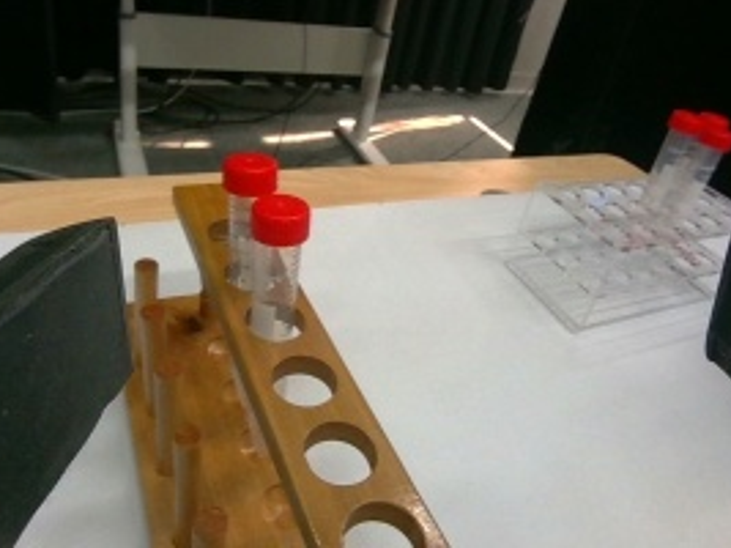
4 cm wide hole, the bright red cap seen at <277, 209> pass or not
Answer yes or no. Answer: yes
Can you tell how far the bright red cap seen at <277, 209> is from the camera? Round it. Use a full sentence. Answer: The scene depth at the bright red cap seen at <277, 209> is 20 cm.
